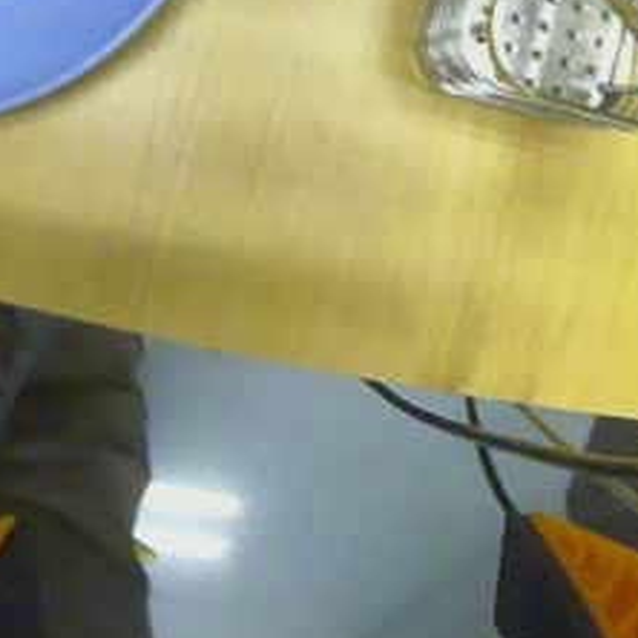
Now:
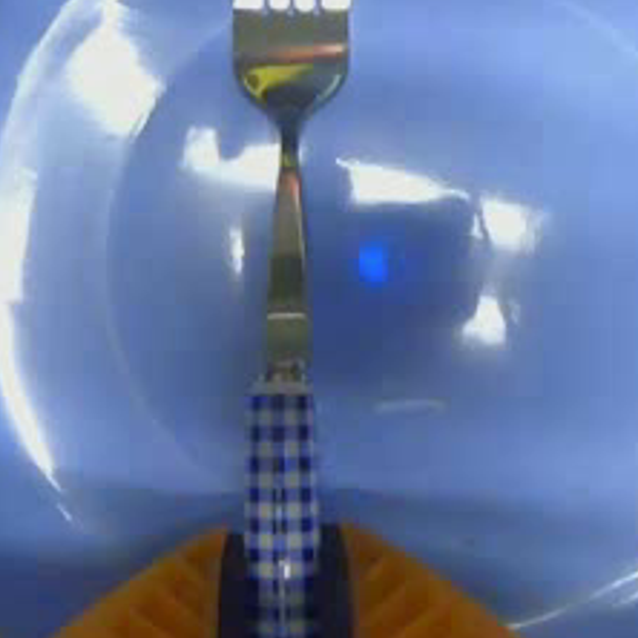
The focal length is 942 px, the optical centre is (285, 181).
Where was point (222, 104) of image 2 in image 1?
out of view
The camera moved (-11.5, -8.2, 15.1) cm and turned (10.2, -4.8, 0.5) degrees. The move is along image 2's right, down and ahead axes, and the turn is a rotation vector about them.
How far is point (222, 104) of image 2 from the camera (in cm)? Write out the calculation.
Same point in image 1: out of view, so can't triangulate
Depth by eye ~ 16.6 cm
